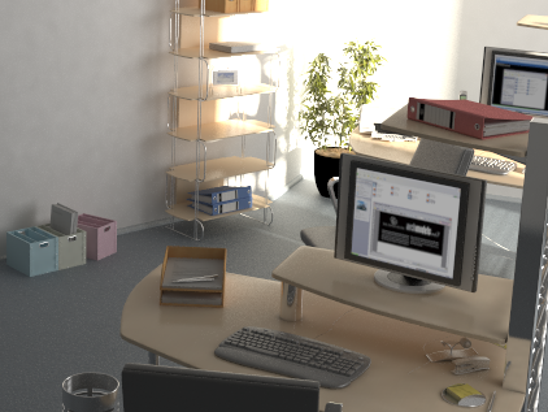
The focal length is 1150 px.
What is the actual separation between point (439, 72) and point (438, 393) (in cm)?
490

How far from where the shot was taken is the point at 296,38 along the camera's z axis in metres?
7.99

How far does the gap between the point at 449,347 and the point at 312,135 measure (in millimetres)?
4270

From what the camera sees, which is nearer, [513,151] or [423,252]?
[513,151]

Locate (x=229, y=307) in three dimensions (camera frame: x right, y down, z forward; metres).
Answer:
(-0.16, 0.36, 4.08)

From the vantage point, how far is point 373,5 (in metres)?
8.17

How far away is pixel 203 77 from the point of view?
726 centimetres

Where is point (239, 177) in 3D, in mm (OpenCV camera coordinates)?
(-231, -193, 7697)

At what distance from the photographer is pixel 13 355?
17.5 feet

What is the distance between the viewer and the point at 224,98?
686 cm

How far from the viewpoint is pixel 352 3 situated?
821 cm

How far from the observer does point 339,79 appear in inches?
315

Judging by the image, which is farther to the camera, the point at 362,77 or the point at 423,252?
the point at 362,77

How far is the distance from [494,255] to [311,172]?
1.98m

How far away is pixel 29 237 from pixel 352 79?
2516 millimetres

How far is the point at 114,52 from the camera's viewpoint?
22.1ft

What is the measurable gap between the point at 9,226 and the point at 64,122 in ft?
2.21

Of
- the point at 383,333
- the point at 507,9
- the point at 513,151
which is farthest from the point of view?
the point at 507,9

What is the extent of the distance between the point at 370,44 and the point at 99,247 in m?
2.44

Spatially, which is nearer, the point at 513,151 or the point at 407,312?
the point at 513,151

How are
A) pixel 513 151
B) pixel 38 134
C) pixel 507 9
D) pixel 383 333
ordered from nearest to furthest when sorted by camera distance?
1. pixel 513 151
2. pixel 383 333
3. pixel 38 134
4. pixel 507 9

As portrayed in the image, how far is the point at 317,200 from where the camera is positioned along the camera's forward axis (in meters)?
7.97

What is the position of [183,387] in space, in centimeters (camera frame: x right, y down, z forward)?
(-22, 44, 283)
